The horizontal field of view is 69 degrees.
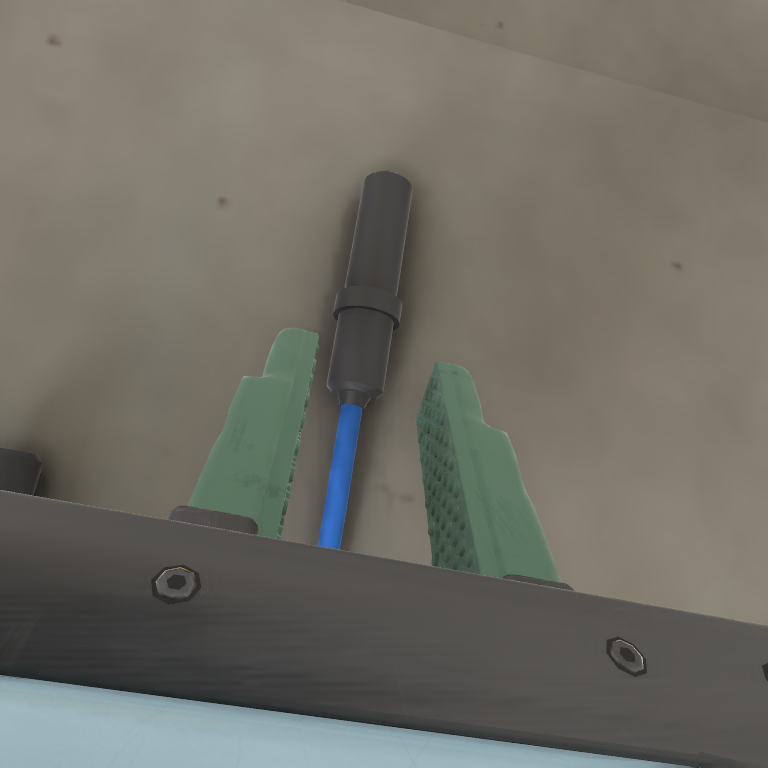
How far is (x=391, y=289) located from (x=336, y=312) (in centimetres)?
2.0

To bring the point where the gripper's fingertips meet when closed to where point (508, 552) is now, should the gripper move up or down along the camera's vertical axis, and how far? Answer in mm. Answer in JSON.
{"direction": "down", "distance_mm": 29}

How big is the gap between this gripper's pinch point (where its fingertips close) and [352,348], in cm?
2.7

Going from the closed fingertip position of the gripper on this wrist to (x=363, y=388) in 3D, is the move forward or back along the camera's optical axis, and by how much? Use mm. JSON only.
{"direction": "forward", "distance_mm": 22}

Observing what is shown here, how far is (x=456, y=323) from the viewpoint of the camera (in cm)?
20.8

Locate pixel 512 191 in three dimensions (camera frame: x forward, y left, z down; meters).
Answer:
(0.227, -0.053, -0.079)

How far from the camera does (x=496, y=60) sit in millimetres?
242

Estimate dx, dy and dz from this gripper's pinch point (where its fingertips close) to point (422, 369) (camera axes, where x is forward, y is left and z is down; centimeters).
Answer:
(4.9, -1.8, -0.4)

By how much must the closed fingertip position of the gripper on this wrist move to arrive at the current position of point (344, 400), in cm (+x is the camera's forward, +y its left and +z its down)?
(2.5, 0.9, 0.7)

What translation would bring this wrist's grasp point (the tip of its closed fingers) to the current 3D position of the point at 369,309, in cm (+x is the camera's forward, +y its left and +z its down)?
(2.8, 0.1, -2.3)

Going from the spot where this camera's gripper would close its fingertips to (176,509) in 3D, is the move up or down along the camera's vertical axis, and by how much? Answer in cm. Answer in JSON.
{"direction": "down", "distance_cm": 1.9}

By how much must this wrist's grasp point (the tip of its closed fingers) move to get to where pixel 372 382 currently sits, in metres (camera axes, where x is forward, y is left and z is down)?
(0.023, 0.000, 0.001)

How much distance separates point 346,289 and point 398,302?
0.059 ft

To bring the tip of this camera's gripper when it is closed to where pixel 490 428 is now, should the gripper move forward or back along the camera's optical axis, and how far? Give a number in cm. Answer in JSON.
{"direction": "back", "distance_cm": 2.8}

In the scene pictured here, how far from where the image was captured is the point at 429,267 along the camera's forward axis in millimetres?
212

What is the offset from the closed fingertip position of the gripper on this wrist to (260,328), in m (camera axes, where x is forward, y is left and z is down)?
(0.041, 0.039, -0.018)

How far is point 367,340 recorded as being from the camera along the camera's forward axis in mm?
178

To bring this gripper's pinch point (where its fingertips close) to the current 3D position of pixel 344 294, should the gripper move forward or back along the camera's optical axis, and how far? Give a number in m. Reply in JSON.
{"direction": "forward", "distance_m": 0.030}

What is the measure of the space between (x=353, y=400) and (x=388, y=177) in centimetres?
8.1

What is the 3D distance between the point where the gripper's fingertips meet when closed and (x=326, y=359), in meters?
0.05
